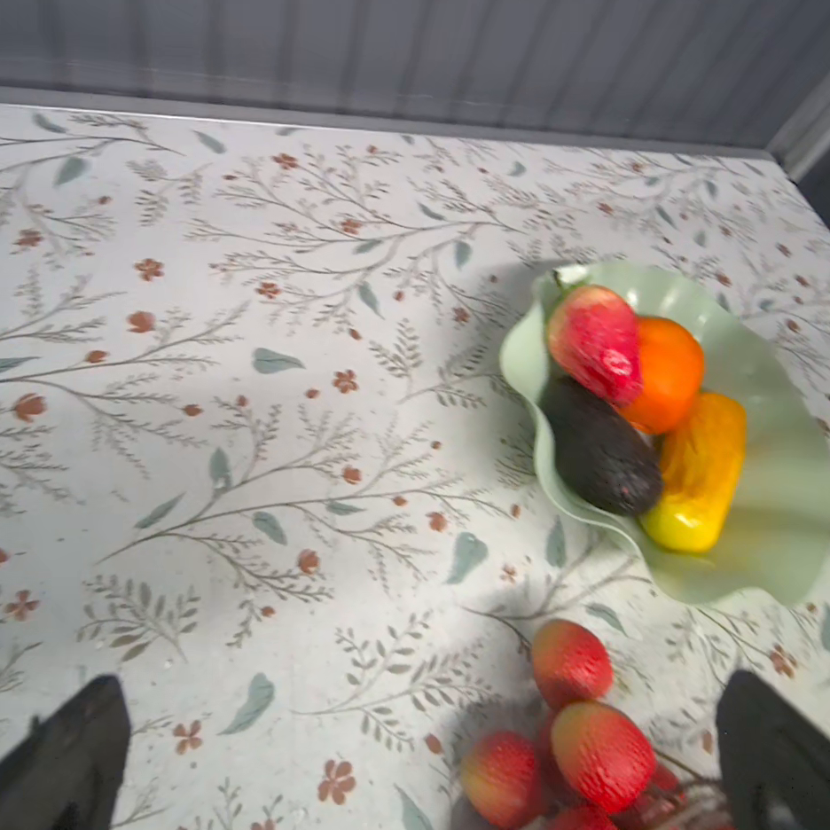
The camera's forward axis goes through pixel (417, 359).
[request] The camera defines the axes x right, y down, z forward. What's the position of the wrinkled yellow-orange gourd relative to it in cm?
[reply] [17.5, 5.5, 37.4]
